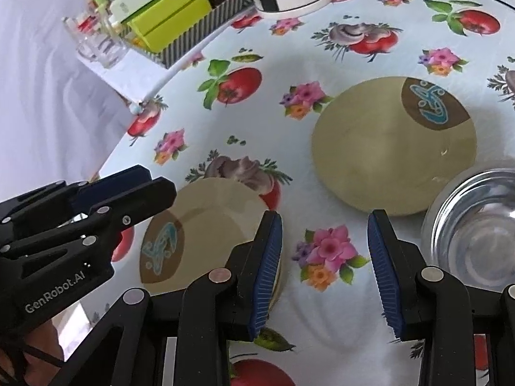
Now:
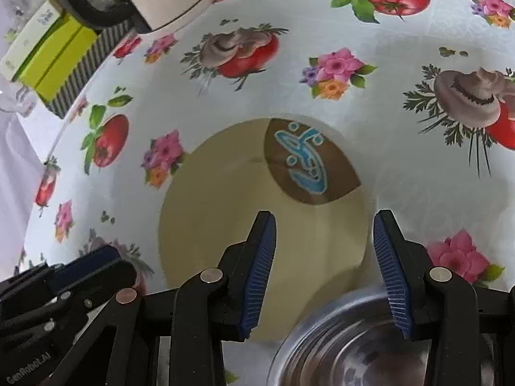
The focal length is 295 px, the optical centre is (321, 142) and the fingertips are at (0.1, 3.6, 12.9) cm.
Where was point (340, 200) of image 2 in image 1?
[457, 126]
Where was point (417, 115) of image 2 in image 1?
[496, 92]
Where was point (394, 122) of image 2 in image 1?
[482, 93]
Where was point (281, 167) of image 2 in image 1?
[414, 107]
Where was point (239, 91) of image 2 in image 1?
[370, 62]
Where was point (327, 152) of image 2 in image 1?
[448, 99]
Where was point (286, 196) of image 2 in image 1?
[418, 124]
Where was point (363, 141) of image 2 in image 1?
[464, 100]
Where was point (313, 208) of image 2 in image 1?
[435, 132]
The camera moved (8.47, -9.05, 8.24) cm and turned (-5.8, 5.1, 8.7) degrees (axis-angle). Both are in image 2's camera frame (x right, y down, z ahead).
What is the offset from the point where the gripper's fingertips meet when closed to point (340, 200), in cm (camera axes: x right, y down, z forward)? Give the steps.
Same point in image 1: (457, 126)
Lens distortion: noticeable, but triangulation still works here
Without the rotation = (457, 126) rotated by (5.8, -5.1, -8.7) degrees = (422, 79)
Shift in y = 79 - 200 = -121 px
Pixels from centre = 79 - 142 = -63 px
Depth = (focal length × move down - pixels from centre × move ahead) / shift = (295 × (-9.05) - (-63) × 8.24) / (-121) = (-2669.75 - (-519.12)) / (-121) = -2150.63 / (-121) = 17.8 cm
Right of the camera = (x - centre x) × depth / focal length = (340 - 321) × 17.8 / 295 = 1.1 cm
Down from the camera = (y - centre y) × depth / focal length = (200 - 142) × 17.8 / 295 = 3.5 cm
From the fingertips = (right, down, depth) - fingertips = (1.1, 3.5, 17.8) - (0.1, 3.6, 12.9) = (1.0, -0.1, 4.9) cm
Between the fingers? no
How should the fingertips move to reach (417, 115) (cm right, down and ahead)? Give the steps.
Same point in image 1: (496, 92)
Lens distortion: too large to triangulate
Estimated depth ≈ 20.3 cm
Right of the camera ≈ 6.9 cm
Down from the camera ≈ -2.0 cm
From the fingertips = (right, down, depth) - fingertips = (6.9, -2.0, 20.3) - (0.1, 3.6, 12.9) = (6.8, -5.6, 7.4) cm
Between the fingers? no
